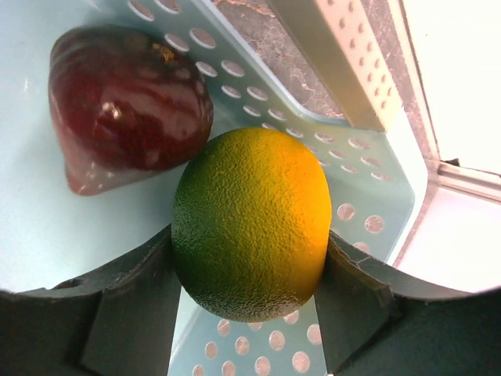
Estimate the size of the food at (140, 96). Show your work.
Actual size ≈ 4.7 cm
Opposite edges: (52, 119), (203, 81)
Size in the image = √((203 - 52)² + (119 - 81)²) = 156 px
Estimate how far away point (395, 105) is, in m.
0.094
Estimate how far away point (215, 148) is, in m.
0.107
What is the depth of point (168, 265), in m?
0.090
